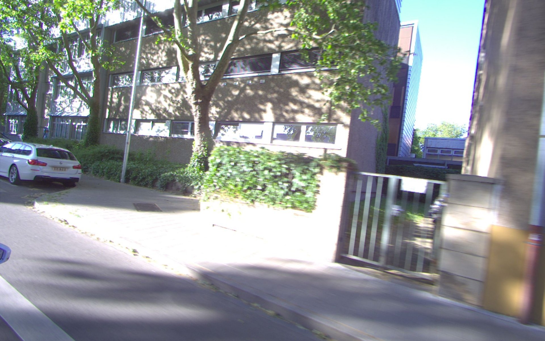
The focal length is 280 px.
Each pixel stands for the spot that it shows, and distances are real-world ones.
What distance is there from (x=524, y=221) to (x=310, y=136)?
50.8 feet

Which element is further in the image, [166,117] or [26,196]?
[166,117]

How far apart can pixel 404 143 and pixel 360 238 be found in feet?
86.1

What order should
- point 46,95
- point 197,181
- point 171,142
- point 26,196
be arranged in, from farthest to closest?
1. point 46,95
2. point 171,142
3. point 197,181
4. point 26,196

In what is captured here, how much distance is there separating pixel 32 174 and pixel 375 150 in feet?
57.1

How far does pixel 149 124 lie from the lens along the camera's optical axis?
2356 centimetres

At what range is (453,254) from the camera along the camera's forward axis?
3.83 metres

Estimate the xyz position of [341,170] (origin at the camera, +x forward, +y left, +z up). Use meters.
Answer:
(4.70, -1.13, 0.12)

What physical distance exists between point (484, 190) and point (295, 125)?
11769mm

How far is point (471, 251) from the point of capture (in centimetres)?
375

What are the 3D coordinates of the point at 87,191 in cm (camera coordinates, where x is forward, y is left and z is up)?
(965, 640, -43)

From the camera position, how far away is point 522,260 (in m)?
3.47

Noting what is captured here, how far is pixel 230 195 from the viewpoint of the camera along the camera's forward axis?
5905 mm

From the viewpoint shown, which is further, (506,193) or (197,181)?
(197,181)

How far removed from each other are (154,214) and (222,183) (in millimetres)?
2301

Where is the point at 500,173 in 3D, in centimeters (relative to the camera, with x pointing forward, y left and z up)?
(364, -295, 6)

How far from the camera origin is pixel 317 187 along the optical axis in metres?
4.93

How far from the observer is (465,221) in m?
3.80

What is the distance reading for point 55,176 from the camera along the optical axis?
9.84 meters

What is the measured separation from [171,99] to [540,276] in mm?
20871

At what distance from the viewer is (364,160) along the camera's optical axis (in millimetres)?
16311

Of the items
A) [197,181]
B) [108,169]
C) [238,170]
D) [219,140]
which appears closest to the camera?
[238,170]

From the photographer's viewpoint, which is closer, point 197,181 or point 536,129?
point 536,129
